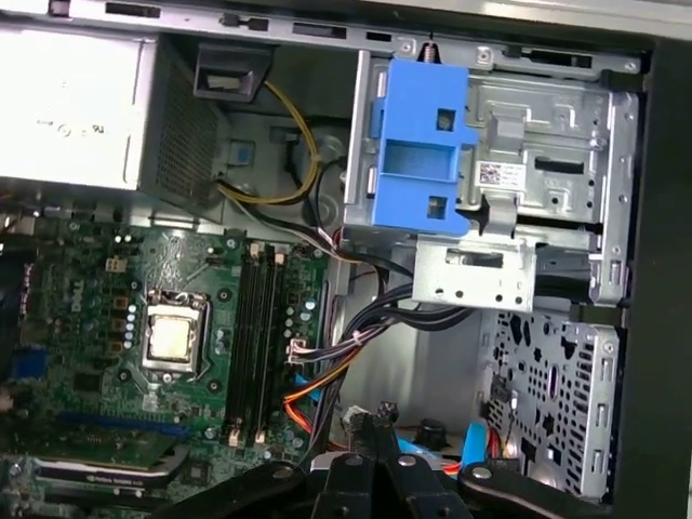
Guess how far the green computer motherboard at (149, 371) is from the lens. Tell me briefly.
Looks like 35.0 centimetres.
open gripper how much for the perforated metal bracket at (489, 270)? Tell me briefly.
About 3.5 centimetres.
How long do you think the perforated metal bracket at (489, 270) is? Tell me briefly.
Looks like 5.9 centimetres.
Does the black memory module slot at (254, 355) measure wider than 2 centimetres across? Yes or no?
yes
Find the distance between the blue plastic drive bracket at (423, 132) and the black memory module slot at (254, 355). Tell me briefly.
22.5 centimetres or so.
